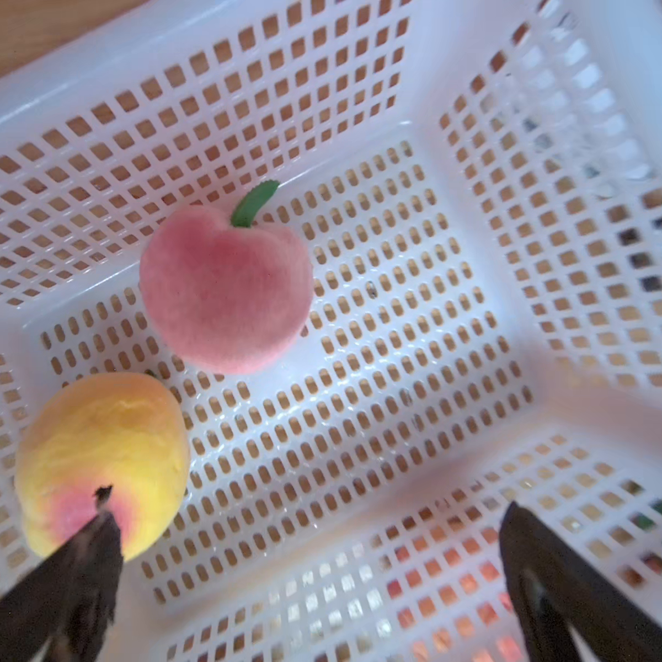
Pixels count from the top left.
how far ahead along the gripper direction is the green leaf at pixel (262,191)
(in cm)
Roughly 16.6 cm.
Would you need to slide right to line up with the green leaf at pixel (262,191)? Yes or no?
no
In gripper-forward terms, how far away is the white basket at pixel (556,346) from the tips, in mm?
Roughly 123 mm.
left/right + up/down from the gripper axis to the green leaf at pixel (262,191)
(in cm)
The alignment correction needed for the green leaf at pixel (262,191) in the gripper's own frame is 1.9 cm left and 5.3 cm up.
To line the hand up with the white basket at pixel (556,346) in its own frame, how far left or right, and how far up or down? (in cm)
Move the gripper 15.1 cm right and 2.1 cm down.
